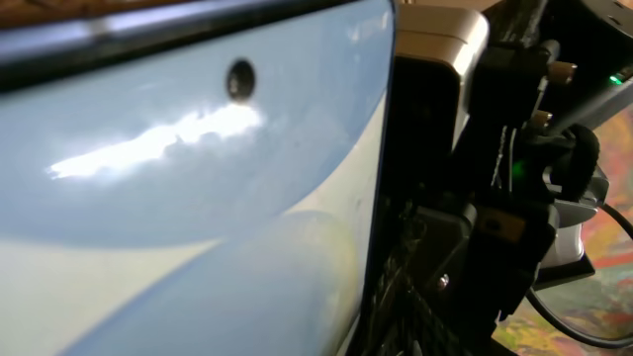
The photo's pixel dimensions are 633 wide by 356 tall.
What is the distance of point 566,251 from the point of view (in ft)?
1.159

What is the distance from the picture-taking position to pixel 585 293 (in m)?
1.604

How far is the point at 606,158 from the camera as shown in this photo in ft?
3.570

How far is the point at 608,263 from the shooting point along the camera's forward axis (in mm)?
1431

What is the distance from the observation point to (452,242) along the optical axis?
10.5 centimetres

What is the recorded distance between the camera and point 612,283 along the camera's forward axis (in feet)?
5.043

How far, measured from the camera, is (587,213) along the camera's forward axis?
0.674 ft
